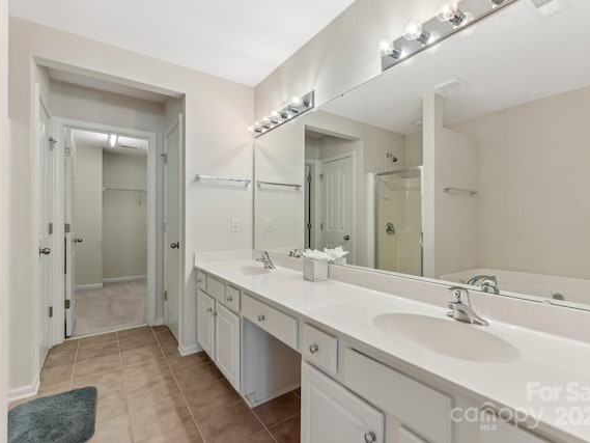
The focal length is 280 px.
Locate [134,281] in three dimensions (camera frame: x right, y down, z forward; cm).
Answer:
(-294, 110, 529)

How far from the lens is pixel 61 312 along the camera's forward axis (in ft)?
8.83

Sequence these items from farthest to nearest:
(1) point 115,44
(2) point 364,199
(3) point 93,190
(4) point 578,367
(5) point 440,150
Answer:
1. (3) point 93,190
2. (1) point 115,44
3. (2) point 364,199
4. (5) point 440,150
5. (4) point 578,367

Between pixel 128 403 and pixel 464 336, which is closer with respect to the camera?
pixel 464 336

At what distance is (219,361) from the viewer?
1967 millimetres

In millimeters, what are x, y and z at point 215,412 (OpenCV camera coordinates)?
(-476, 1145, 1719)

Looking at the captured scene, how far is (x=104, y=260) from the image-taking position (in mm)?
5189

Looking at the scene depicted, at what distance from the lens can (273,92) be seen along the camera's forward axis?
8.09 feet

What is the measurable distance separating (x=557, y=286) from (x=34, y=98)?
306 cm

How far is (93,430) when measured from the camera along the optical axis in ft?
5.19

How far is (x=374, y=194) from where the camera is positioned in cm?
157

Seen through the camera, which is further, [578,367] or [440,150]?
[440,150]

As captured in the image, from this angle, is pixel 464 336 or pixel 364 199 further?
pixel 364 199

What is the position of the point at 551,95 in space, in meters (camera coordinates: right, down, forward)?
(0.86, -0.42, 0.94)

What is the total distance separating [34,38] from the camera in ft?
6.42

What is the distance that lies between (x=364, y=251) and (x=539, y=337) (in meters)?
0.86

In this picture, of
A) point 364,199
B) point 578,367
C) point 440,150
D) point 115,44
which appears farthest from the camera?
point 115,44

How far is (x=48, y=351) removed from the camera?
2.48 meters

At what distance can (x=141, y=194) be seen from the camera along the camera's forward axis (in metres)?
5.47

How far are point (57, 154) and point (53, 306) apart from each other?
1.39m

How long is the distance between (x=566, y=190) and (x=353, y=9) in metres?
1.48

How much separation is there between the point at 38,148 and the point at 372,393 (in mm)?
2586

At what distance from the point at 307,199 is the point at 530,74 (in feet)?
4.45
